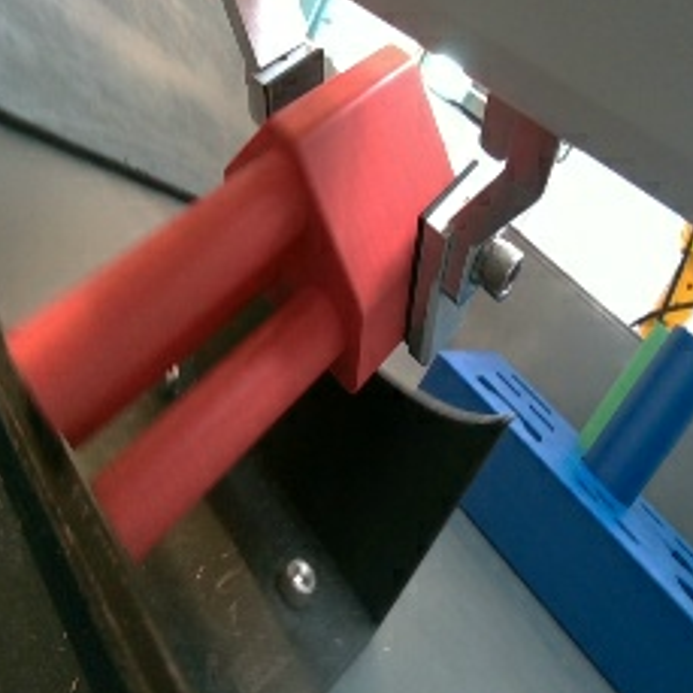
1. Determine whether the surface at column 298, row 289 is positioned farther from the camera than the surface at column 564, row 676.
no
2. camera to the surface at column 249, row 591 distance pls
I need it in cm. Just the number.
13.2
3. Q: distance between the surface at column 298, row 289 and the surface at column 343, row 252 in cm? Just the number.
2.0
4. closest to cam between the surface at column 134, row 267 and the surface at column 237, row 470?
surface at column 134, row 267
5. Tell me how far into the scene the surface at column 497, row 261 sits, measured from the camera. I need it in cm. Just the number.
10.4
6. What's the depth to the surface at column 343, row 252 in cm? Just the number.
10.1
